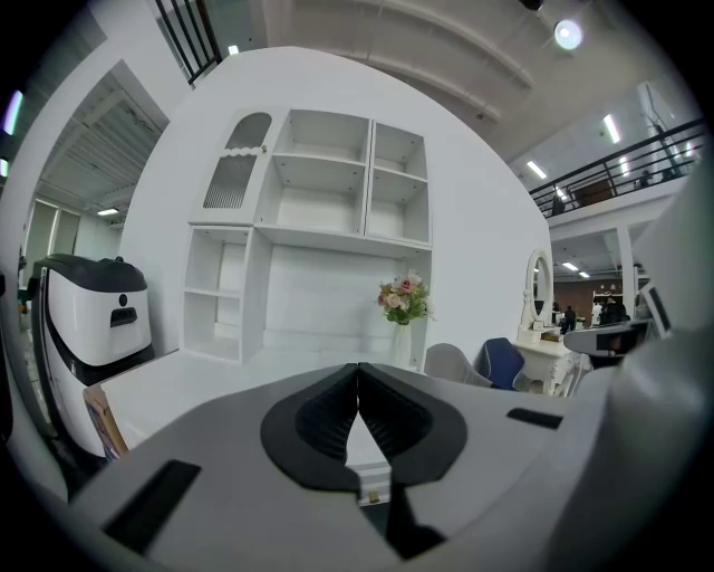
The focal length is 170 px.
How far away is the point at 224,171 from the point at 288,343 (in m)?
0.81

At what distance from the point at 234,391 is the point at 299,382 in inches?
18.68

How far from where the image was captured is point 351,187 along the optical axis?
76.9 centimetres

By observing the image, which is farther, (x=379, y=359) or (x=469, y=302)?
(x=469, y=302)

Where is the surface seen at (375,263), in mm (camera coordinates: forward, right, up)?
(868, 104, 108)

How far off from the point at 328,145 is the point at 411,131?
1.524 ft

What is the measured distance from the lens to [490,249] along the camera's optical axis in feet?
3.37

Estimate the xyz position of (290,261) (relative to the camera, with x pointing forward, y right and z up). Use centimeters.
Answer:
(79.2, -31.6, 10.7)

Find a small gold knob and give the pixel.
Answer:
[372,496]

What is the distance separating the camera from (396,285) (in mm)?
506

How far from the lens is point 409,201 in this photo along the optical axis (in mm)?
831

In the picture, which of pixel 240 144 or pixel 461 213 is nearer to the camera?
pixel 240 144

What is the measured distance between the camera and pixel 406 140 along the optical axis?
71.5 cm

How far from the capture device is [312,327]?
799 mm

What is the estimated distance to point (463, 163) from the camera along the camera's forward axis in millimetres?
1013

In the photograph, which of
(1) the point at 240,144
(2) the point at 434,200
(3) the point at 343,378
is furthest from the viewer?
(2) the point at 434,200

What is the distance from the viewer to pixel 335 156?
2.727 ft

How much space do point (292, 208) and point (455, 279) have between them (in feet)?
3.33
